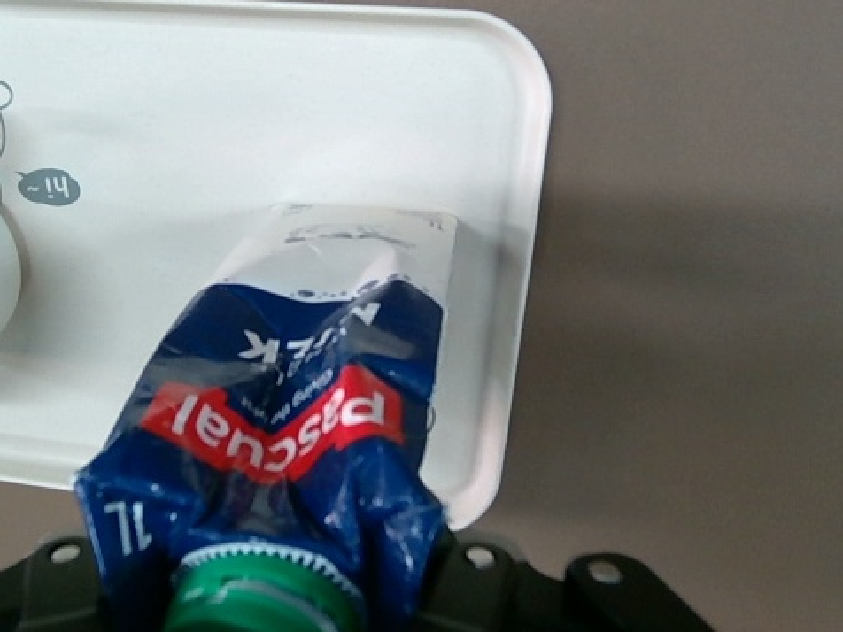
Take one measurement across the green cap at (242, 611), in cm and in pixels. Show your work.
Actual size ≈ 2.6 cm
Opposite edges: (169, 611), (356, 611)
Size in pixels = 356 − 169 = 187 px
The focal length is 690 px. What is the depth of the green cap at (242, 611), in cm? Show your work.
Depth = focal length × actual size ÷ size in pixels = 690 × 2.6 ÷ 187 = 9.6 cm
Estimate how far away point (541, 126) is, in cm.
25.5
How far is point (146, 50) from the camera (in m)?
0.270
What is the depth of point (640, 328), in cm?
27.5
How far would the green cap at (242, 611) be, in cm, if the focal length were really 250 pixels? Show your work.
Depth = focal length × actual size ÷ size in pixels = 250 × 2.6 ÷ 187 = 3.5 cm
